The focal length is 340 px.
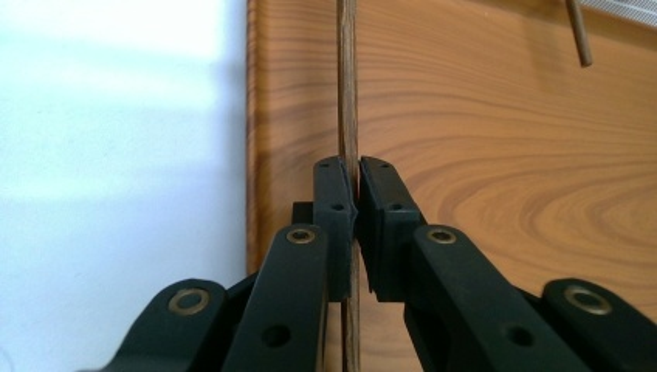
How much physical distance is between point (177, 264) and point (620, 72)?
0.27 metres

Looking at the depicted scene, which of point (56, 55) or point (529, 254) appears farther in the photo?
point (529, 254)

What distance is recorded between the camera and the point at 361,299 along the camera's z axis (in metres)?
0.11

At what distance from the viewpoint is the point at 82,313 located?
0.10 meters

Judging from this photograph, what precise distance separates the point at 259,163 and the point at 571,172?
0.16 metres

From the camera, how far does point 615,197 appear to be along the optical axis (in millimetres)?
179

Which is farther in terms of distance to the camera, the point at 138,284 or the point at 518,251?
the point at 518,251

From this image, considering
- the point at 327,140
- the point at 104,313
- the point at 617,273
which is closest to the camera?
the point at 104,313

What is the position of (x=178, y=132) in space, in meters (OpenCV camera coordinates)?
(-0.052, -0.019, 0.116)

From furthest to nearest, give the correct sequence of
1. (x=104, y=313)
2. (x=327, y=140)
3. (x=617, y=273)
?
1. (x=617, y=273)
2. (x=327, y=140)
3. (x=104, y=313)

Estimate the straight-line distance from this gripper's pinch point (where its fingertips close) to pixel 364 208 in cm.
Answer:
1.8

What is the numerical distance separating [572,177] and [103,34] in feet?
0.70

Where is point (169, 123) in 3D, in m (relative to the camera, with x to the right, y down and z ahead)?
(-0.055, -0.022, 0.116)

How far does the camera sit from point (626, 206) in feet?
0.60

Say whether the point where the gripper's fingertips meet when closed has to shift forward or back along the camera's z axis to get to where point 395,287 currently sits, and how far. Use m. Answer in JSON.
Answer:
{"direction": "back", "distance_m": 0.028}

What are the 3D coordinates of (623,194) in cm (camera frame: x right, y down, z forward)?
(16.1, 0.5, 18.2)

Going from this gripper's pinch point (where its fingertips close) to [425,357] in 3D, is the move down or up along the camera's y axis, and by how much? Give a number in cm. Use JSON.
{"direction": "down", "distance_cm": 3.4}

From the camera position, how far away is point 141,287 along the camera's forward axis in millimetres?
104

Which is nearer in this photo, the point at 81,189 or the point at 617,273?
the point at 81,189

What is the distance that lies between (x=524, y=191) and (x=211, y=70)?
0.14 m

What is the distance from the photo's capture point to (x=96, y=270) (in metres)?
0.10

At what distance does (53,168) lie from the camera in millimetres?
102

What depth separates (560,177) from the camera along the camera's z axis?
0.545 ft

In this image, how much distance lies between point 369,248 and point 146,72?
9.7 cm

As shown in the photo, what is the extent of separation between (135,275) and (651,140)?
0.920ft

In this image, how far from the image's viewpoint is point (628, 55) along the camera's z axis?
21.4cm

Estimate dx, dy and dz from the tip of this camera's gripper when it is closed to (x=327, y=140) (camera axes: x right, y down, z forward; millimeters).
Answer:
(-10, -20, 20)
